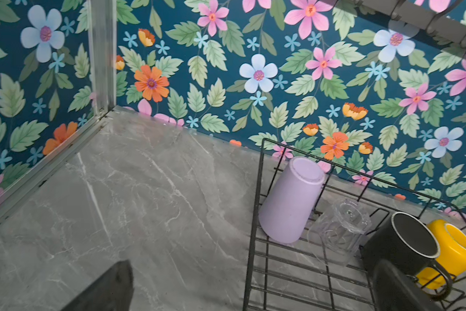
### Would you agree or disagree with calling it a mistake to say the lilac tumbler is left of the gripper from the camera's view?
Agree.

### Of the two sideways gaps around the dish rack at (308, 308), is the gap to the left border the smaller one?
No.

